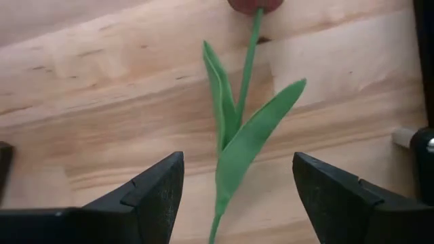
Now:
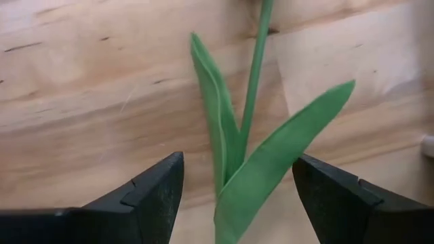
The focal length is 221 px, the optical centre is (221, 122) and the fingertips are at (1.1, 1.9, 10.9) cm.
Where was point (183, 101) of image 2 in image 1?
[197, 92]
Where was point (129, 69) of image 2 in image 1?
[160, 68]
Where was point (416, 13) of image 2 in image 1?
[388, 24]
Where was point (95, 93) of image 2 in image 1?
[136, 85]
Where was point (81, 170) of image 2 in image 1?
[125, 140]
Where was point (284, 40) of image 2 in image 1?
[275, 47]
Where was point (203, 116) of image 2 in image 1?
[210, 105]
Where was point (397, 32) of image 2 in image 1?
[370, 40]
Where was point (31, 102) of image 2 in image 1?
[93, 91]
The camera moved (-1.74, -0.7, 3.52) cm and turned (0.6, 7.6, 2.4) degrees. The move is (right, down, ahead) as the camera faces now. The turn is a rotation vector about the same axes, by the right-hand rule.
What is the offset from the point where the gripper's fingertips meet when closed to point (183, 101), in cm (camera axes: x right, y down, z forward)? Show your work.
Same point in image 1: (197, 92)
Lens distortion: small
Corrected for the turn = (197, 92) rotated by (-0.6, -7.6, -2.4) degrees = (166, 95)
Disparity in x = 166 - 183 = -17 px
Pixels from centre = 166 - 221 = -55 px
Depth = (focal length * move right - pixels from centre * move ahead) / disparity = (221 * (-1.74) - (-55) * 3.52) / (-17) = (-384.54 - (-193.6)) / (-17) = -190.94 / (-17) = 11.2 cm
Right of the camera = (x - centre x) * depth / focal length = (183 - 221) * 11.2 / 221 = -1.9 cm
Down from the camera = (y - centre y) * depth / focal length = (101 - 122) * 11.2 / 221 = -1.1 cm
From the fingertips = (right, down, depth) - fingertips = (-1.9, -1.1, 11.2) - (1.1, 1.9, 10.9) = (-3.0, -3.0, 0.3) cm
Is that point where the fingertips would close? no
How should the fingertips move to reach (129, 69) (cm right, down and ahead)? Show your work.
Same point in image 1: (160, 68)
Lens distortion: small
Corrected for the turn = (160, 68) rotated by (-0.6, -7.6, -2.4) degrees = (125, 71)
Disparity in x = 125 - 129 = -4 px, too small to triangulate
Estimated depth: about 10.8 cm
Right of the camera = (x - centre x) * depth / focal length = (129 - 221) * 10.8 / 221 = -4.5 cm
Down from the camera = (y - centre y) * depth / focal length = (69 - 122) * 10.8 / 221 = -2.6 cm
From the fingertips = (right, down, depth) - fingertips = (-4.5, -2.6, 10.8) - (1.1, 1.9, 10.9) = (-5.6, -4.5, -0.1) cm
Is that point where the fingertips would close? no
